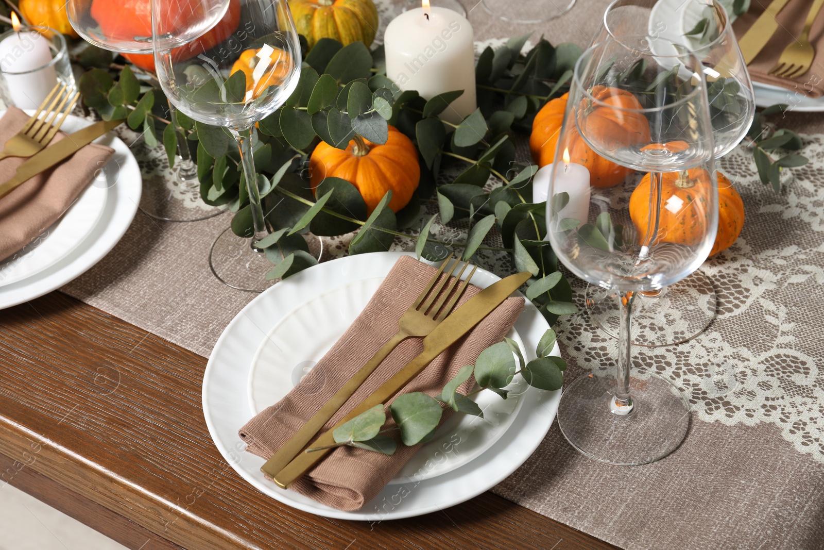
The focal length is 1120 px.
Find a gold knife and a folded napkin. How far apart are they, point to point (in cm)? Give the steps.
Gold knife: at (409, 371), depth ≈ 69.2 cm
Folded napkin: at (344, 360), depth ≈ 71.4 cm
Offset across the image ≈ 4.2 cm
Depth offset = 71.4 - 69.2 = 2.2 cm
Total distance = √(offset across the image² + depth offset²) = √(4.2² + 2.2²) = 4.7 cm
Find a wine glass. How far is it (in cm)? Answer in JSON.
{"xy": [633, 227], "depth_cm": 61.9}
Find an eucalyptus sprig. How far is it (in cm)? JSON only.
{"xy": [432, 408], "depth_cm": 65.6}
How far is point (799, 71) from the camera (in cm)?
88.7
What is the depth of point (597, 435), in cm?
69.5
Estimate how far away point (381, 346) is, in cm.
72.1
